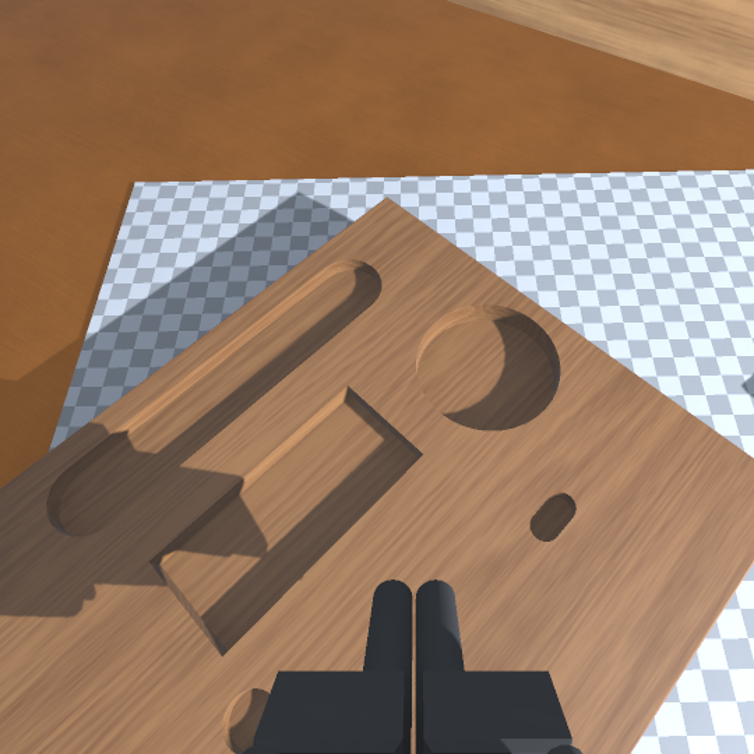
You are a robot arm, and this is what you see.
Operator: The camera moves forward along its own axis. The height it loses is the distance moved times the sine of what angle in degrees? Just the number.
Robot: 62
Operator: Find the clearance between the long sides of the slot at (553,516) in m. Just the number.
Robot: 0.009
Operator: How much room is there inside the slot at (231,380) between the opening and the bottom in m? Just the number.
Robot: 0.006
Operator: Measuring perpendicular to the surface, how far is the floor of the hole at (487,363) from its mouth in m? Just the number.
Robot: 0.010
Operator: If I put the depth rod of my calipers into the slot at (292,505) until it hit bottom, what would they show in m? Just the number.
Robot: 0.007
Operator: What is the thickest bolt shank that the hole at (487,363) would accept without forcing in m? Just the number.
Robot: 0.047
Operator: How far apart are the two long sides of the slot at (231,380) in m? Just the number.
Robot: 0.024
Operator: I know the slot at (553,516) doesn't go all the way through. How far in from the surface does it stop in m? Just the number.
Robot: 0.005
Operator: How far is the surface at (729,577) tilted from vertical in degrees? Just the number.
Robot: 90
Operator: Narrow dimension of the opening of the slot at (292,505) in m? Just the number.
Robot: 0.034
